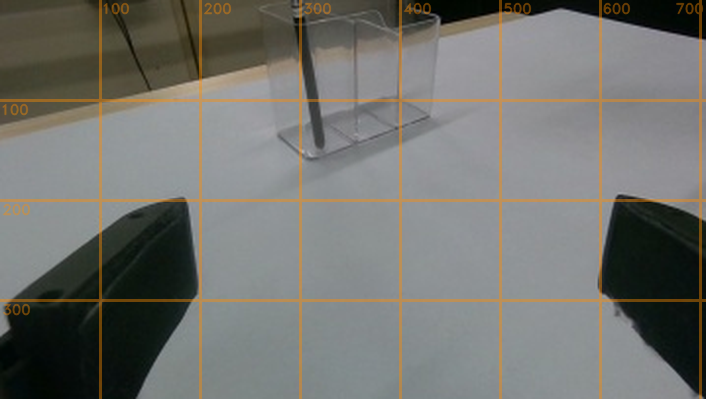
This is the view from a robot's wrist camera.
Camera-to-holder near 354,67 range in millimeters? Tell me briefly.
Estimated at 296 millimeters.
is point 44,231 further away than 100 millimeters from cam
Yes
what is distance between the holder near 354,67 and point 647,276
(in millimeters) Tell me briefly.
Estimated: 253 millimeters.
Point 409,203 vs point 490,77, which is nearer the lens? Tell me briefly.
Looks like point 409,203.
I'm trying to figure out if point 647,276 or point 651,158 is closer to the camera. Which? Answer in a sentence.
The nearer one is point 647,276.
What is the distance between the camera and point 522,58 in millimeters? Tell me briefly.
Depth: 491 millimeters.
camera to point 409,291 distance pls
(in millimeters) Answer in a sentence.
I'd say 220 millimeters.
